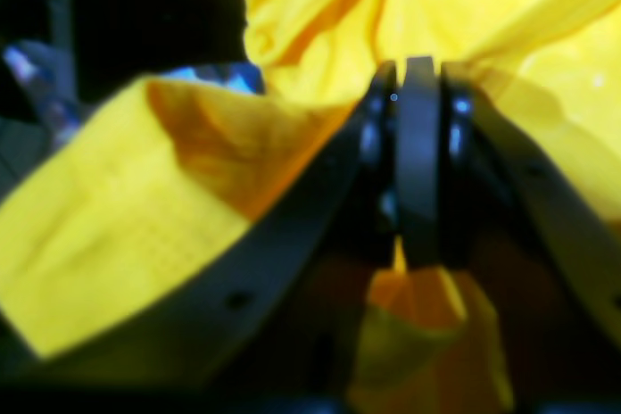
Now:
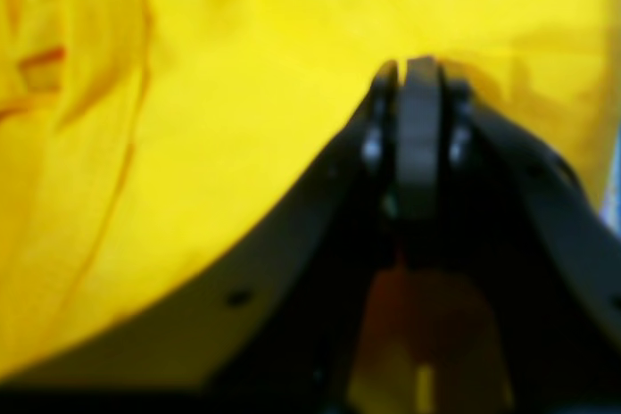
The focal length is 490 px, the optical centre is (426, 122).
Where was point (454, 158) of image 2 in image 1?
moved
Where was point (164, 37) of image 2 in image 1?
out of view
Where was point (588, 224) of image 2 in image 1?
on the gripper
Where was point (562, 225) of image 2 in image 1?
on the gripper
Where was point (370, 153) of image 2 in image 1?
on the gripper
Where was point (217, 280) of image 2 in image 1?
on the gripper
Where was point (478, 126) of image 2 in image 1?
on the gripper
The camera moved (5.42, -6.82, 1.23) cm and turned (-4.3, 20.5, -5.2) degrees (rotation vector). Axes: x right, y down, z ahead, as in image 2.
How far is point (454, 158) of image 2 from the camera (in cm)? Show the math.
In image 1: it moved, so can't triangulate
Depth by eye ≈ 9.7 cm
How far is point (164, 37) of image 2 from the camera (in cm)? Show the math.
In image 1: out of view, so can't triangulate
Depth by eye ≈ 14.3 cm
